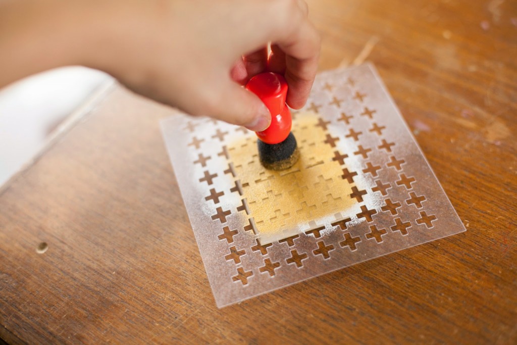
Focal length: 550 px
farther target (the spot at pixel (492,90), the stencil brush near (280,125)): spot at pixel (492,90)
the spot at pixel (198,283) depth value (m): 0.330
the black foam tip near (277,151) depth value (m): 0.350
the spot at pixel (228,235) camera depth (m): 0.342
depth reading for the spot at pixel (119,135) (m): 0.396
